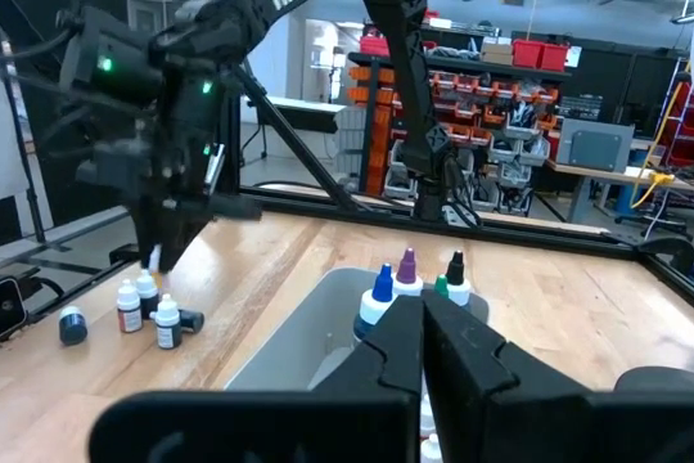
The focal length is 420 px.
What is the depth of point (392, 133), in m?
2.602
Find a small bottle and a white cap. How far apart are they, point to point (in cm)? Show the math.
Small bottle: at (130, 322), depth ≈ 37.2 cm
White cap: at (127, 293), depth ≈ 36.6 cm
Gap in the image plane ≈ 2.6 cm
Depth gap = 37.2 - 36.6 = 0.6 cm
Distance = sqrt(gap in the image plane^2 + depth gap^2) = sqrt(2.6^2 + 0.6^2) = 2.7 cm
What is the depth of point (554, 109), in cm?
217.9
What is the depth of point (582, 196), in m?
2.453
